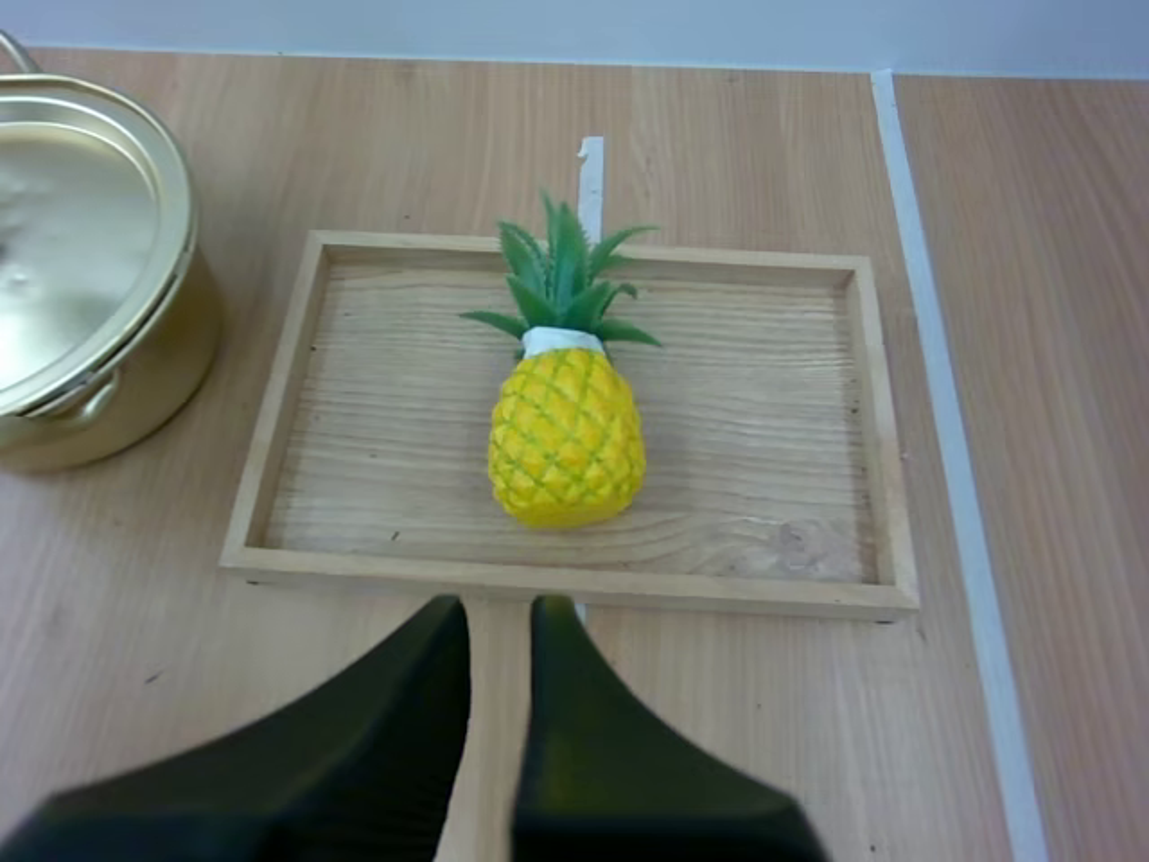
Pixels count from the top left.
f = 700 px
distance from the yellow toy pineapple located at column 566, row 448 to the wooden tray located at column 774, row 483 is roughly 10.3 centimetres
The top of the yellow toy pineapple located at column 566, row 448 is 6.8 centimetres above the tabletop.
